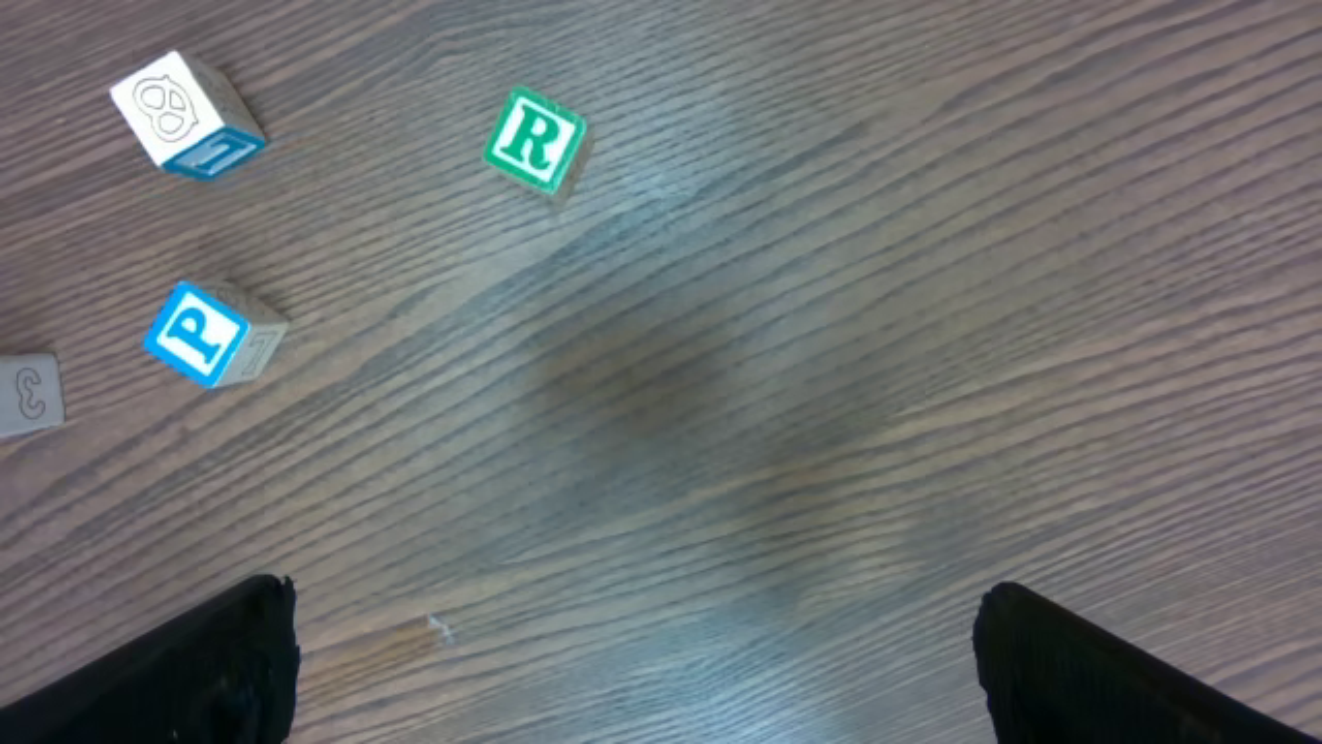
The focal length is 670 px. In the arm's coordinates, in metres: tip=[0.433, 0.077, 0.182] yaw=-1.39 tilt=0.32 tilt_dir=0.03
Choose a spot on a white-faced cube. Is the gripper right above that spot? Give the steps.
White-faced cube: at (176, 100)
Going straight down, the gripper lands at: (634, 401)
Offset right in the image ≈ -0.161 m
Offset up in the image ≈ 0.112 m
Image right, in the arm's axes = (cos(yaw), sin(yaw)) = (cos(-1.39), sin(-1.39)) = (0.180, -0.984)
Image up, in the arm's axes = (-sin(yaw), cos(yaw)) = (0.984, 0.180)
Move = offset right × image right + offset up × image up = -0.161 × (0.180, -0.984) + 0.112 × (0.984, 0.180) = (0.081, 0.179) m
Goal = tip + move = (0.433, 0.077) + (0.081, 0.179) = (0.514, 0.256) m
Distance to move = √(0.081² + 0.179²) = 0.196 m
Lined up (within 0.02 m)? 0.196 ≥ 0.02, so no
